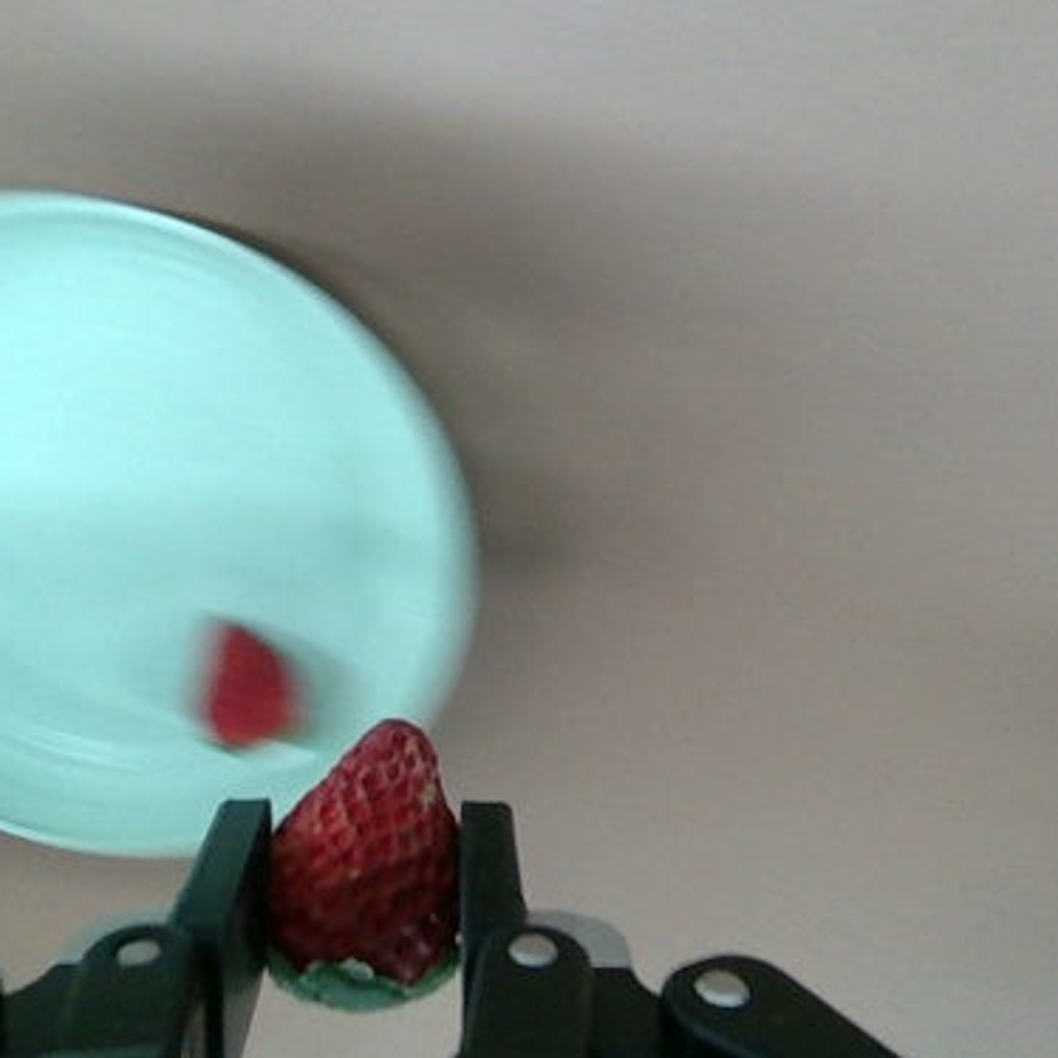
How far away does the pale green plate at x=26, y=468 sit from the point where this was shot? Answer in mm. Roughly is fine. Number only. 305
Jaw opening for the red strawberry at x=360, y=844? Answer in mm. Roughly is fine. Number only. 25
What is the depth value of the red strawberry at x=360, y=844? Answer in mm. Roughly is fine. Number only. 143
how far is it the red strawberry at x=360, y=844 to the pale green plate at x=26, y=468
Answer in mm. Roughly is fine. Number only. 198
